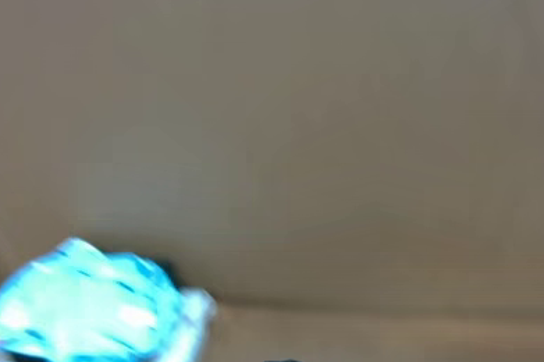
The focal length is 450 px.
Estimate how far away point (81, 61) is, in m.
0.518
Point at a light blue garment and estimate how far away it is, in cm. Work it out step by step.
Pixel: (85, 311)
Opposite edges: (9, 280), (162, 346)
Span in pixels = sqrt((162 - 9)^2 + (346 - 280)^2) = 167 px
Actual span: about 23.3 cm
Distance from the camera = focal length * actual span / span in pixels = 450 * 23.3 / 167 = 62.8 cm
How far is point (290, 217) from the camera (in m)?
0.680
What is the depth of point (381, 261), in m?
0.743
